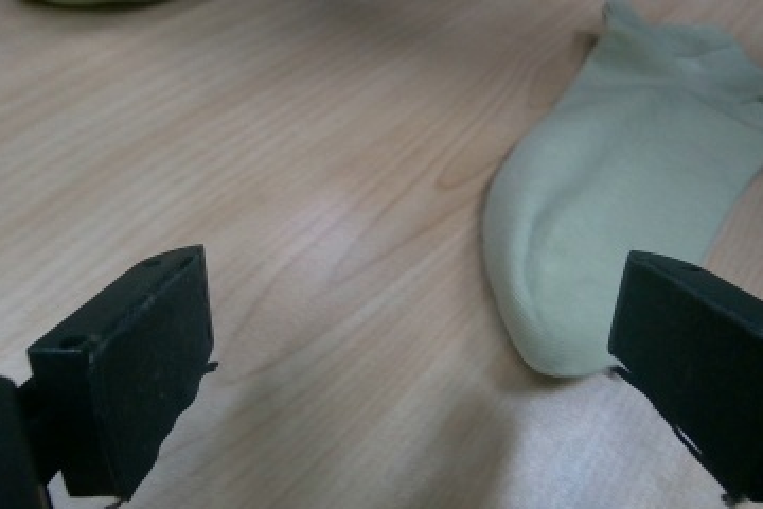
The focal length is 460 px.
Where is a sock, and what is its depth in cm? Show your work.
Position in the image: (622, 179)
Edges: (532, 129), (705, 255)
Span in pixels = sqrt((705 - 532)**2 + (255 - 129)**2) = 214 px
Physical span ~ 7.1 cm
Depth = focal length * physical span / span in pixels = 460 * 7.1 / 214 = 15.3 cm
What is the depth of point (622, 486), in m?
0.111
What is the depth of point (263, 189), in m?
0.144
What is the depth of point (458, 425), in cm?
11.4
